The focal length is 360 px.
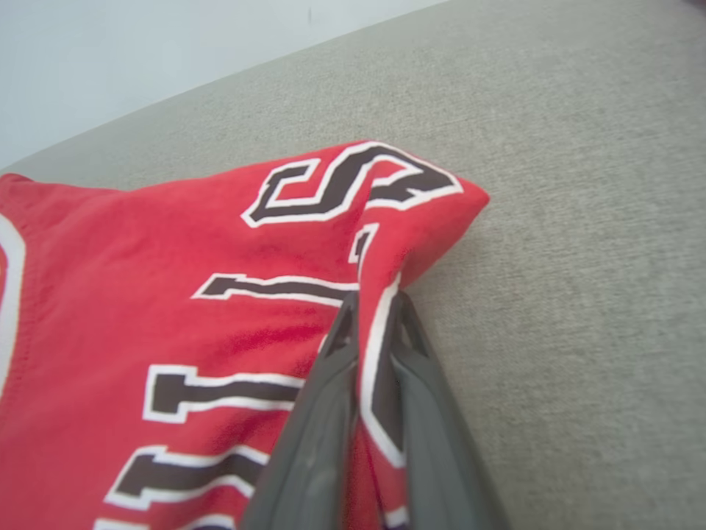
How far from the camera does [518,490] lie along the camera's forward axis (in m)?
0.080

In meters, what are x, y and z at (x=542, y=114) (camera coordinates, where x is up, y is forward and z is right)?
(0.065, 0.153, 0.082)

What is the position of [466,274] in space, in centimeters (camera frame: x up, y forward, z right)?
(-0.3, 12.0, 3.8)

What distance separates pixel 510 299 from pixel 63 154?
0.421 meters

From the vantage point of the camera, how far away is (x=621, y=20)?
0.184 meters

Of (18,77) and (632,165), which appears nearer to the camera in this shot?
(632,165)

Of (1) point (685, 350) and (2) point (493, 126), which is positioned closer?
(1) point (685, 350)

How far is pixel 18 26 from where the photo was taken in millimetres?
529

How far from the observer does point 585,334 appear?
0.095 meters

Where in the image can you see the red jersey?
(138, 294)

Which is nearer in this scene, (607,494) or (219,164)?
(607,494)

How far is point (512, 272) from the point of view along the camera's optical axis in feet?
0.374

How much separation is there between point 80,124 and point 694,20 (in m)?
0.756

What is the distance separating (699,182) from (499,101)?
0.294 ft

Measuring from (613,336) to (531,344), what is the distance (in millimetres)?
22

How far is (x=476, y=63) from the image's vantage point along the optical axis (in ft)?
0.653

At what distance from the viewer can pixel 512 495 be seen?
8.0cm

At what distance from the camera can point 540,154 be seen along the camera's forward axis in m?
0.140
